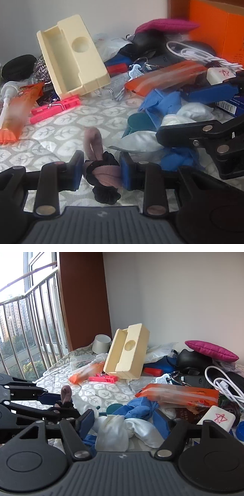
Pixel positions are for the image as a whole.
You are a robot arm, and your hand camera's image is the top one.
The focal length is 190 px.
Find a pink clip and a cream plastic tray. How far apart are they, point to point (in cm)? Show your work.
Pink clip: pixel (56, 109), depth ≈ 21.0 cm
Cream plastic tray: pixel (71, 58), depth ≈ 20.8 cm
Difference in the image plane ≈ 6.0 cm
Depth difference = 21.0 - 20.8 = 0.2 cm
Total distance = sqrt(difference in the image plane^2 + depth difference^2) = sqrt(6.0^2 + 0.2^2) = 6.0 cm
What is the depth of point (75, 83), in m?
0.211
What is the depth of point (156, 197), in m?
0.071
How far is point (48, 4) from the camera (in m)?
0.264
